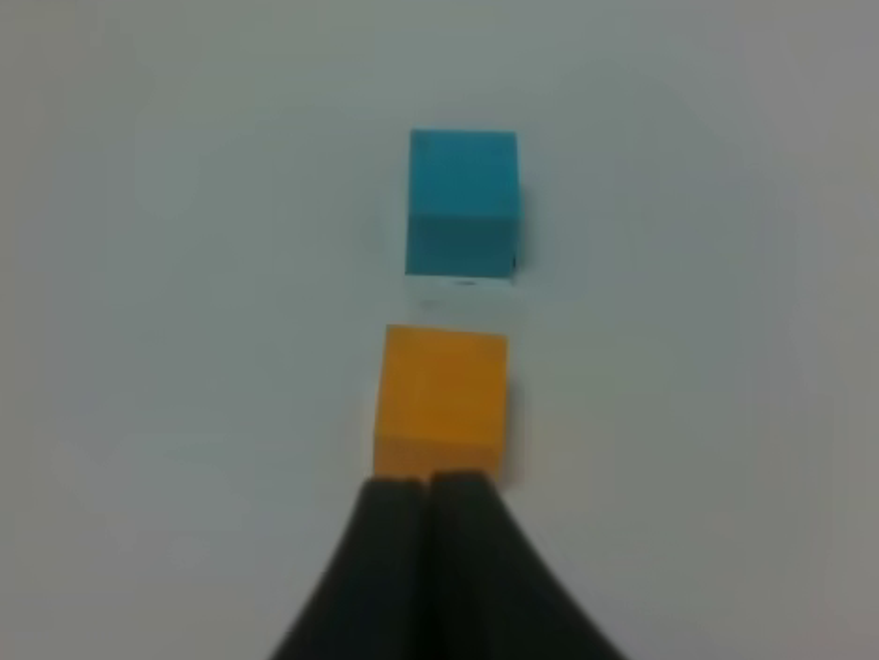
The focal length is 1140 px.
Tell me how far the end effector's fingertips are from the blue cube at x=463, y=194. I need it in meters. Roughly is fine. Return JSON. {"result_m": 0.29}
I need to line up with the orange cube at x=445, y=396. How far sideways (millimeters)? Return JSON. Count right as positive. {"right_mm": 25}
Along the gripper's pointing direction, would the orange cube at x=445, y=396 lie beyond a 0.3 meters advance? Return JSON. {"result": false}
